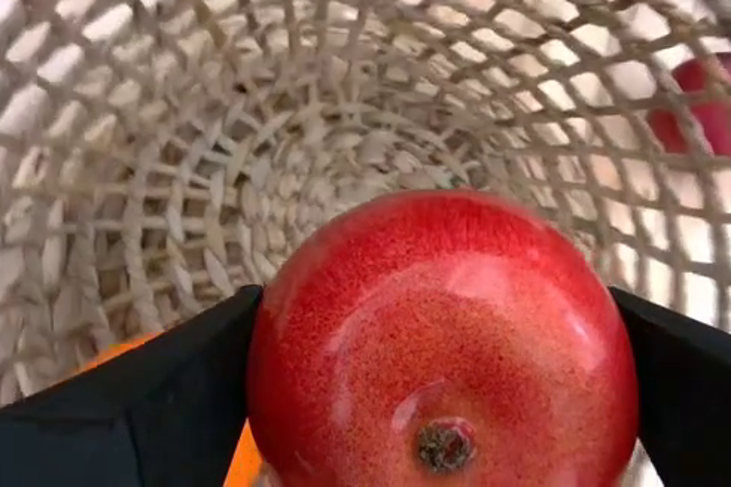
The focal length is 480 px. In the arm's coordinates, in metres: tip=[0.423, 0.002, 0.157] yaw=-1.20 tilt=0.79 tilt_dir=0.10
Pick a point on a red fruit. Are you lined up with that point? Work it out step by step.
Red fruit: at (438, 341)
Spot straight below the gripper: (436, 304)
Offset right in the picture ≈ -0.011 m
Offset up in the picture ≈ -0.013 m
Picture right, in the arm's axes = (cos(yaw), sin(yaw)) = (cos(-1.20), sin(-1.20)) = (0.362, -0.932)
Picture up, in the arm's axes = (-sin(yaw), cos(yaw)) = (0.932, 0.362)
Move = offset right × picture right + offset up × picture up = -0.011 × (0.362, -0.932) + (-0.013) × (0.932, 0.362) = (-0.016, 0.006) m
Target = tip + move = (0.423, 0.002) + (-0.016, 0.006) = (0.407, 0.008) m
Distance to move = √((-0.016)² + 0.006²) = 0.017 m
Lined up (within 0.02 m)? 0.017 < 0.02, so yes
